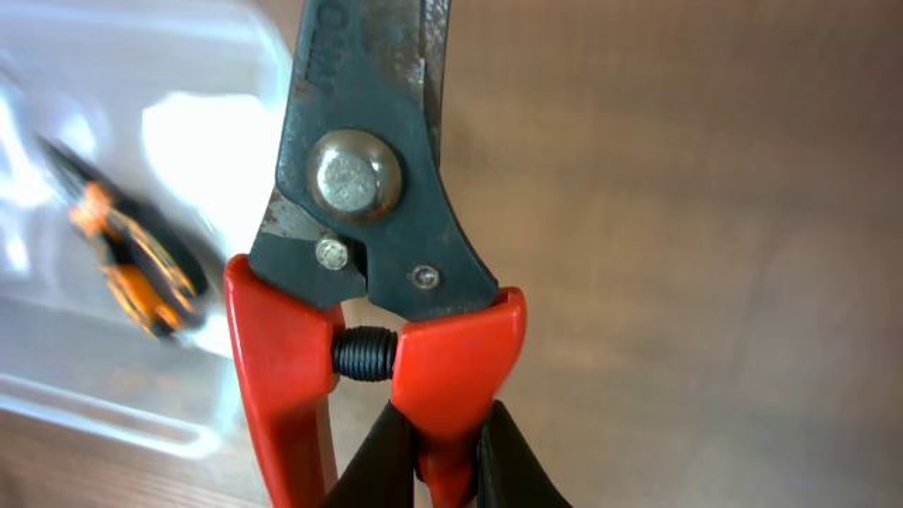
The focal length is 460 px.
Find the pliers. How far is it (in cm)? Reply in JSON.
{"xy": [361, 237], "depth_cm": 7.3}
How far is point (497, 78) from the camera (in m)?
0.265
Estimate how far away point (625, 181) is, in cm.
25.4
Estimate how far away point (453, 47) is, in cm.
26.9
